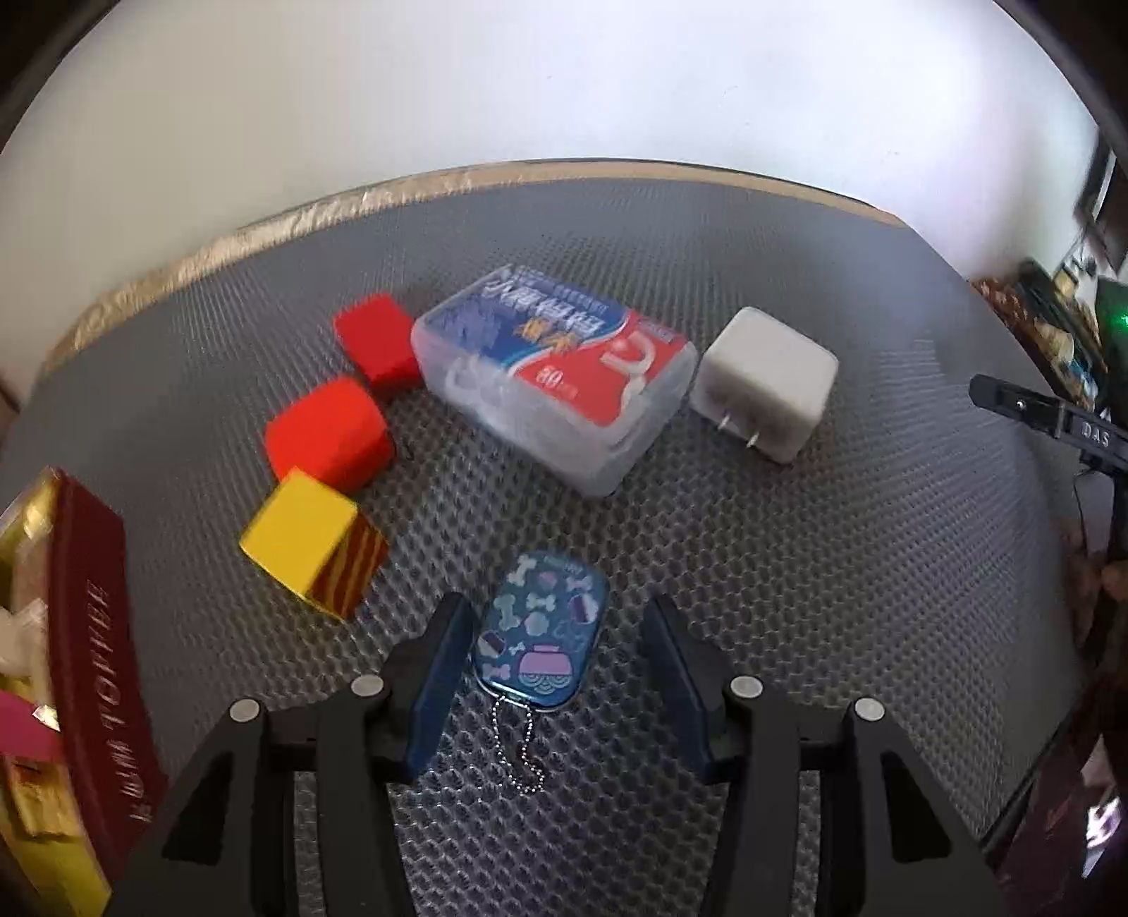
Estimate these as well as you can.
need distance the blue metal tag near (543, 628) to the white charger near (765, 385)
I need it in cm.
11.6

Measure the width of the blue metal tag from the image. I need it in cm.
3.0

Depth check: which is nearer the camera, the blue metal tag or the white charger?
blue metal tag

